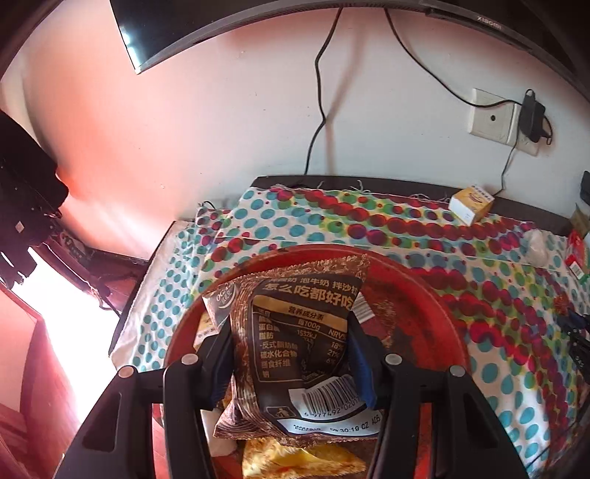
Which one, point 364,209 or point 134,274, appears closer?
point 364,209

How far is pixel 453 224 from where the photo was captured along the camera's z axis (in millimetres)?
286

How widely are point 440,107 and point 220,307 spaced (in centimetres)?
38.7

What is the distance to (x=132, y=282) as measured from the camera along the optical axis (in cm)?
109.1

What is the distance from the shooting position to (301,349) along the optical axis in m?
0.10

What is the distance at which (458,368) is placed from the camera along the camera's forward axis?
6.2 cm

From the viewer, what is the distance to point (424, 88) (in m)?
0.22

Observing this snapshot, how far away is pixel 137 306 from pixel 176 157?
39.2cm

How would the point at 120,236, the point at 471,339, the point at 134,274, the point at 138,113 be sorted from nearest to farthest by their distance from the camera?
the point at 471,339
the point at 138,113
the point at 120,236
the point at 134,274

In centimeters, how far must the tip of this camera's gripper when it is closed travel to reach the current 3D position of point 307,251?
14.1

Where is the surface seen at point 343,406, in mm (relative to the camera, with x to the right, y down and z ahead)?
(22, 64, 78)

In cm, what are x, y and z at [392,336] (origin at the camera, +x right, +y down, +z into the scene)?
(11.0, 8.9, 21.8)

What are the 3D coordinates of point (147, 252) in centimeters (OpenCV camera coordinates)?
(-73.4, -1.2, 99.1)

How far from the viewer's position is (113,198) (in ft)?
2.20

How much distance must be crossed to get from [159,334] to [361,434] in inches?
19.66

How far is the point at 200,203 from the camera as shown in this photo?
57.7 centimetres

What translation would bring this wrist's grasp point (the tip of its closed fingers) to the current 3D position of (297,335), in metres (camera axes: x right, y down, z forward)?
(0.003, 0.003, -0.028)

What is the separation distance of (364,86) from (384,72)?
4.1 cm

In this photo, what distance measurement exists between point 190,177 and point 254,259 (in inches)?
14.73

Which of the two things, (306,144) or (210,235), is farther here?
(210,235)

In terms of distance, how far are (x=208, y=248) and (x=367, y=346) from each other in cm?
40.1

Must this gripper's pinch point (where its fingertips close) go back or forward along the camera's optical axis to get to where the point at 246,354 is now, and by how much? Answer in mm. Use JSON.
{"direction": "back", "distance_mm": 37}

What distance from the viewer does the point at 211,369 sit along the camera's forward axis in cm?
7.5

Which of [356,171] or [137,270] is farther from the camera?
[137,270]

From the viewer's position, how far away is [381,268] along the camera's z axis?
0.24 metres

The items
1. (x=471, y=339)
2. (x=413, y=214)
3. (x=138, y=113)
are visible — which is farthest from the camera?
(x=138, y=113)

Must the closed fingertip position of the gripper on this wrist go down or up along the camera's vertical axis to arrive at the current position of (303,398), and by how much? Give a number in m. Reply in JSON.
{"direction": "down", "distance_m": 0.025}
